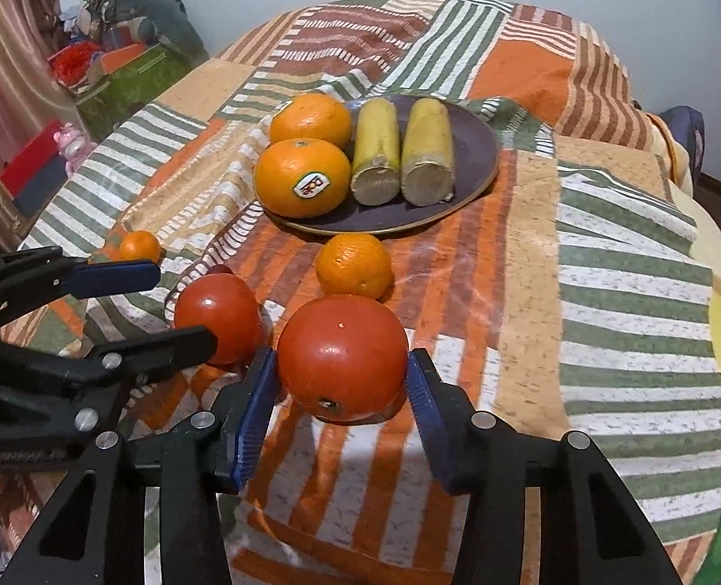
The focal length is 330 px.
How much distance separates the camera from pixel (517, 158)? Answer: approximately 8.8 in
What's the as-the-crow-flies distance from pixel (470, 460) to pixel (370, 67)? Answer: approximately 15.8 in
Report the depth value at pixel (470, 460). Answer: approximately 2.6 in
What's the distance to pixel (218, 300) from the camera position? Answer: approximately 5.5 in
Using depth, how far is pixel (91, 346) from pixel (517, 158)? Answer: approximately 12.8 in
